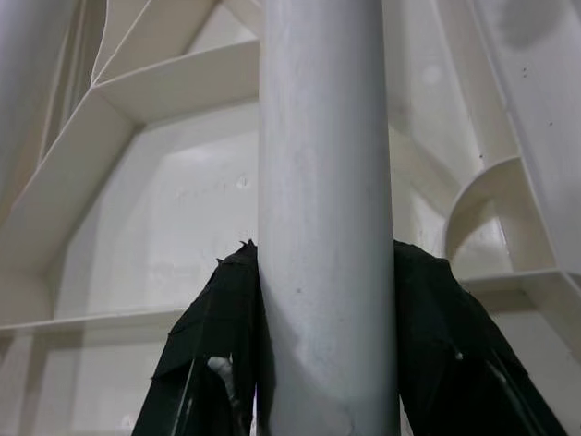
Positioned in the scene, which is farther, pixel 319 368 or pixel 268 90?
pixel 268 90

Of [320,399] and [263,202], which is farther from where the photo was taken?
[263,202]

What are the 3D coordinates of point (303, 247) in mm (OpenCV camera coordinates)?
(3, 6, 76)

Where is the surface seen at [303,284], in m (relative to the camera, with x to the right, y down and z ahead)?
(0.003, 0.013, 0.073)

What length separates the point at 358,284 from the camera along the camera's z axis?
7.6cm

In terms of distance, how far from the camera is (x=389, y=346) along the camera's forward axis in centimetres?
7.3

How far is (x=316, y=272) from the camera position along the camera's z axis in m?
0.074

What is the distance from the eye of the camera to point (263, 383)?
0.076 meters

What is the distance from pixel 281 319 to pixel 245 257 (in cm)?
2.2

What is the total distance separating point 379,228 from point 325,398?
41 mm

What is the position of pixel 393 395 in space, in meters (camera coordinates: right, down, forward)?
(0.020, 0.035, 0.073)

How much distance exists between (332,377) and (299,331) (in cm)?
1.1

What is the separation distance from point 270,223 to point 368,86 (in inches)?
1.57

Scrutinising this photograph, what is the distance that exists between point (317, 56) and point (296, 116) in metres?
0.017

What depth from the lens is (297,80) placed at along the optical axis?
8.6 centimetres

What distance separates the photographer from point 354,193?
8.2 centimetres

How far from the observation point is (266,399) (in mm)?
77

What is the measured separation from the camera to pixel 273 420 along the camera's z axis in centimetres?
7.3

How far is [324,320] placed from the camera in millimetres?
71

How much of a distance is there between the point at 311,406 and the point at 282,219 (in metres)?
0.037

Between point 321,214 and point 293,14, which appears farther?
point 293,14
